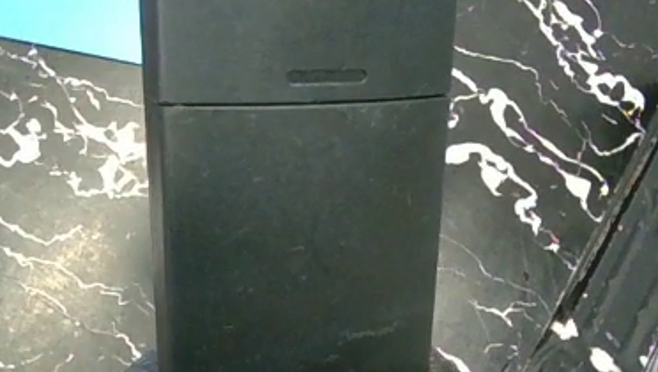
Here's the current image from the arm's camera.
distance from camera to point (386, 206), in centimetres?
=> 10.5 centimetres
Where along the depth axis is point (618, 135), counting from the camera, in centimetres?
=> 52.5 centimetres
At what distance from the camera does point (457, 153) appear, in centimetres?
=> 48.8 centimetres
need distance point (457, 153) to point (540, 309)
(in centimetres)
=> 11.1 centimetres
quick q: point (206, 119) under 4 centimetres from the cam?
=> no
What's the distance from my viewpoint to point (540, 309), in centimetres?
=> 47.9 centimetres
